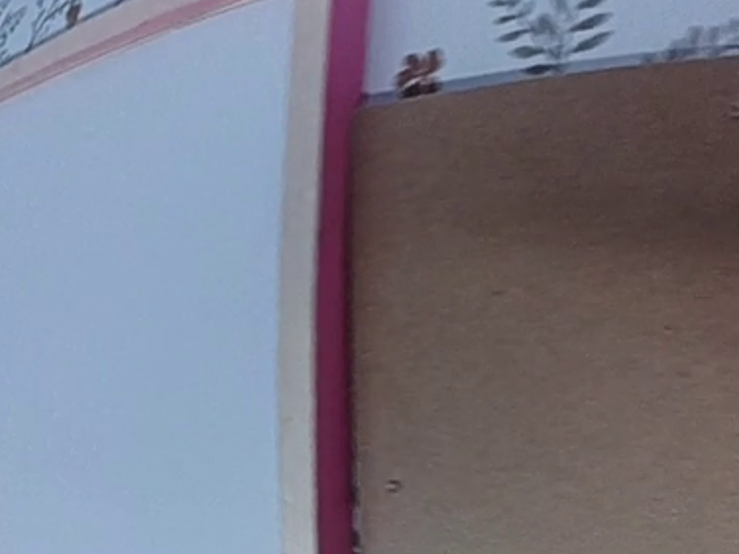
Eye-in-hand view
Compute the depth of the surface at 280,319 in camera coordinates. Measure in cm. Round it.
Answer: That's 20 centimeters.
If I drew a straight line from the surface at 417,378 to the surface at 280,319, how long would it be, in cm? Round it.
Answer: Roughly 4 centimeters.
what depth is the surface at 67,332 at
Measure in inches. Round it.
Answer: 12 inches.
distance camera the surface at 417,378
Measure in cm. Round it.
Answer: I'd say 19 centimeters.
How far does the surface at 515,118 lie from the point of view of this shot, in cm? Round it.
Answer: Depth: 17 centimeters.
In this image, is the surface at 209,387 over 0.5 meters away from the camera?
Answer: no
